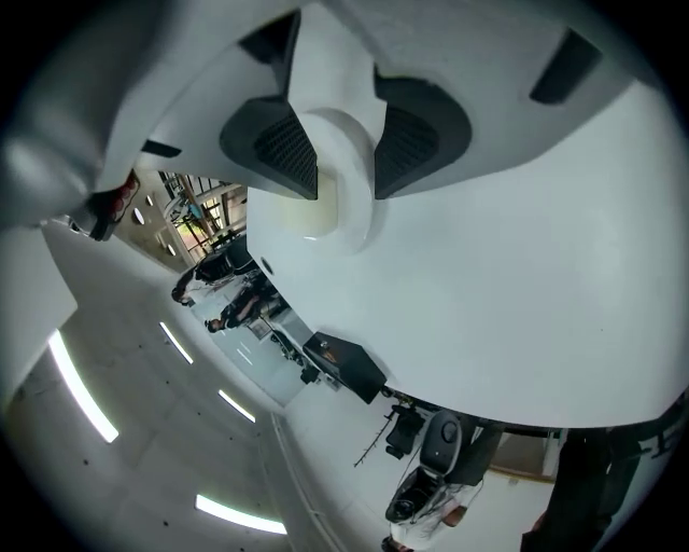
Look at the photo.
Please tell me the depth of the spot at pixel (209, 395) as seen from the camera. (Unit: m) About 2.92 meters.
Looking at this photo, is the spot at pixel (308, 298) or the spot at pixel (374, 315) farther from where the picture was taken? The spot at pixel (308, 298).
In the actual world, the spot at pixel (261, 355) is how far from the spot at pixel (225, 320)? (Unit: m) About 2.60 meters.
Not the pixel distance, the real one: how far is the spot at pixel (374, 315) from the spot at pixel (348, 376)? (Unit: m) About 0.20 meters.
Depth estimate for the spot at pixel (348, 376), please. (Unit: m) About 0.33 meters.
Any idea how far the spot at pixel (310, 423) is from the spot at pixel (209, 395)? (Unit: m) About 2.74 meters.
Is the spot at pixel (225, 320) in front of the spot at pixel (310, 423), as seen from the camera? Yes.
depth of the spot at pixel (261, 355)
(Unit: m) About 4.00 meters.
